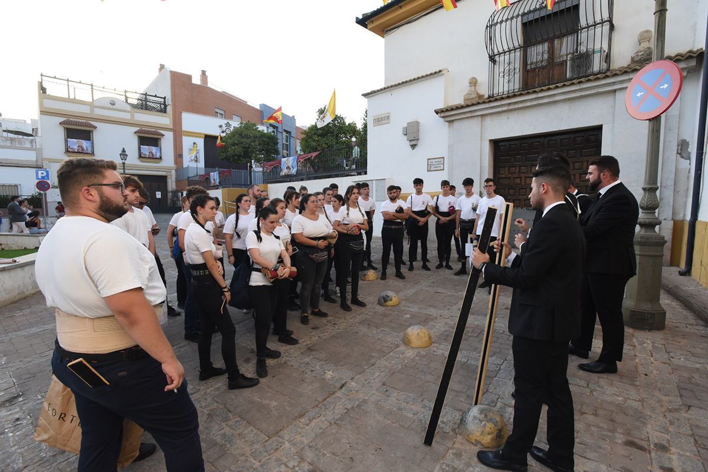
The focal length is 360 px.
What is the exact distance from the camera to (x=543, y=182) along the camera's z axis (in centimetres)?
231

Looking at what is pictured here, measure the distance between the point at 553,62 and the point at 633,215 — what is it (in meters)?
7.72

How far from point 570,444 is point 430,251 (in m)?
8.37

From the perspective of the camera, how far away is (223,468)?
2420mm

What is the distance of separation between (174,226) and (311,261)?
8.54ft

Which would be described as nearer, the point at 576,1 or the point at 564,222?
the point at 564,222

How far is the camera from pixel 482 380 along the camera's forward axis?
111 inches

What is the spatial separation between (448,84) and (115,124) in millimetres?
30217

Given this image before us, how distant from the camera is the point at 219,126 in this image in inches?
1431

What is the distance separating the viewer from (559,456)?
2254 millimetres

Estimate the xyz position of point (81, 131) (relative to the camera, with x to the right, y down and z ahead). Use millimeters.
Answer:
(-21887, -8353, 28656)

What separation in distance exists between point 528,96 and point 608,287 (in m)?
7.31

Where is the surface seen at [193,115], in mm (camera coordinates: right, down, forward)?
(-15665, -11799, 34938)

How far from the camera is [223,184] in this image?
23391 millimetres

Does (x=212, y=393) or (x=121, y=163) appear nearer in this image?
(x=212, y=393)

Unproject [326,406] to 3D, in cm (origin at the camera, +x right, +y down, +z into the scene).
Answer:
(-24, 148, 309)

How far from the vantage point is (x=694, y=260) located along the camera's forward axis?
262 inches

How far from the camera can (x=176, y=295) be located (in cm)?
648

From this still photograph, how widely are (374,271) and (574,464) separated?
5490 mm

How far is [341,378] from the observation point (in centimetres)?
354

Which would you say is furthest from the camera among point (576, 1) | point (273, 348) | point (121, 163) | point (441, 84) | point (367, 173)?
point (121, 163)

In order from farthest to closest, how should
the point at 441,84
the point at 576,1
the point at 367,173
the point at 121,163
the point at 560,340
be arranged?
1. the point at 121,163
2. the point at 367,173
3. the point at 441,84
4. the point at 576,1
5. the point at 560,340

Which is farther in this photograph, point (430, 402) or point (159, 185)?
point (159, 185)
